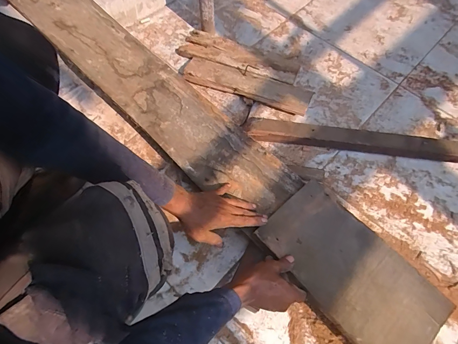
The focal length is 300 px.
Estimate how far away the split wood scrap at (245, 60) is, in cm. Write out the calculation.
Endpoints: (185, 39), (299, 69)
Actual span ≈ 34.0 cm
Span in the image = sqrt((299 - 185)^2 + (69 - 39)^2) = 118 px
Depth = focal length * actual span / span in the image = 300 * 34.0 / 118 = 86.4 cm
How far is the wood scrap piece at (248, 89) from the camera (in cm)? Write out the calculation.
Endpoints: (185, 66), (308, 105)
Actual span ≈ 34.9 cm
Span in the image = sqrt((308 - 185)^2 + (105 - 66)^2) = 129 px
Depth = focal length * actual span / span in the image = 300 * 34.9 / 129 = 81.2 cm
